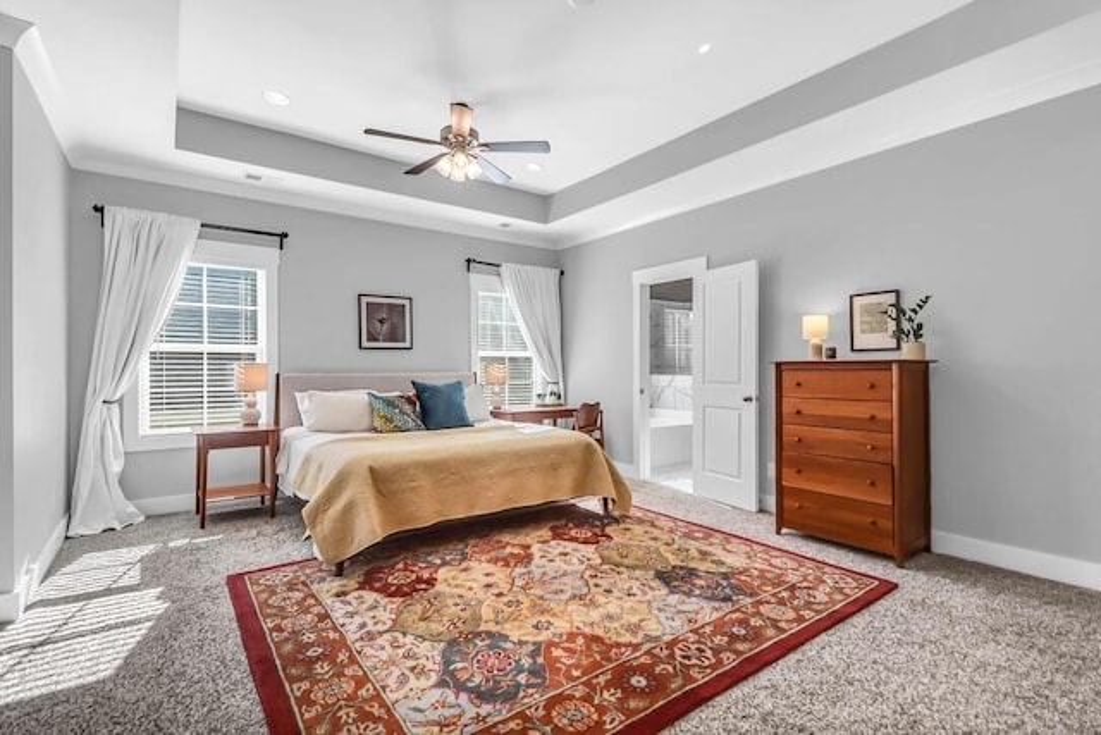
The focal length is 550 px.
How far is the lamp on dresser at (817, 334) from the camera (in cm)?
375.0
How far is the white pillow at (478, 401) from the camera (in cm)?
519.5
